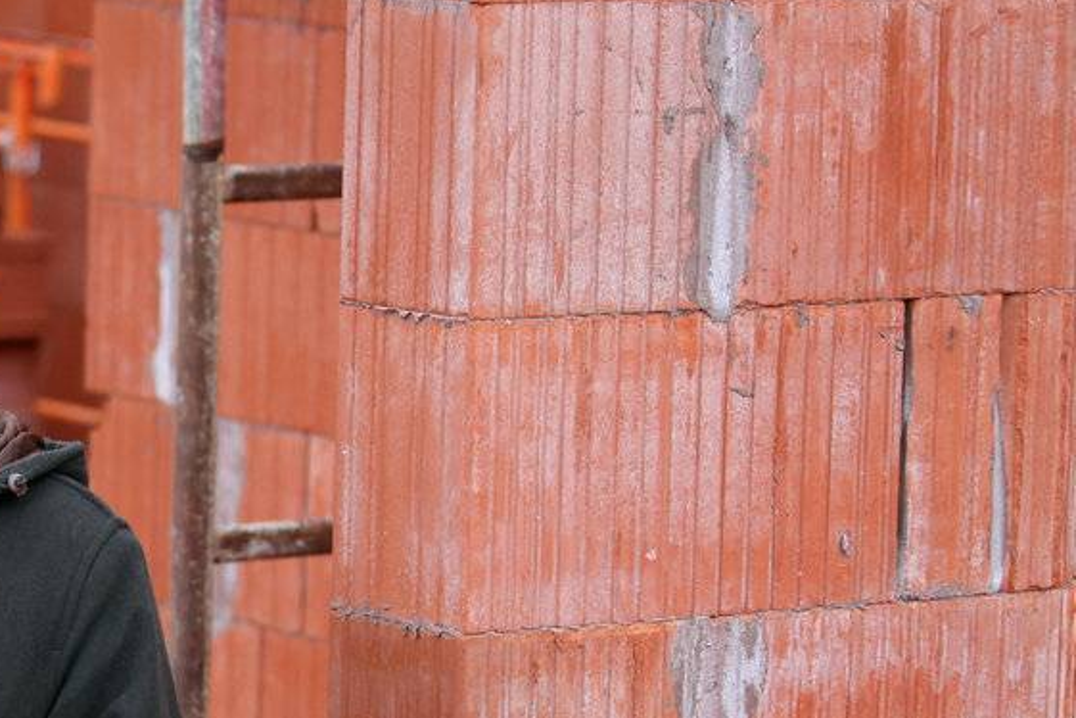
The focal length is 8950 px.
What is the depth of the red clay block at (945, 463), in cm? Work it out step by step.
Opposite edges: (953, 297), (953, 591)
Physical size ≈ 33.3 cm
Apparent size = 591 - 297 = 294 px
Depth = focal length × physical size / apparent size = 8950 × 33.3 / 294 = 1013.7 cm
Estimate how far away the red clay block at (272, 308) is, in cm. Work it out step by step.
Opposite edges: (283, 220), (277, 426)
Physical size ≈ 35.2 cm
Apparent size = √((283 - 277)² + (426 - 220)²) = 206 px
Depth = focal length × physical size / apparent size = 8950 × 35.2 / 206 = 1529.3 cm
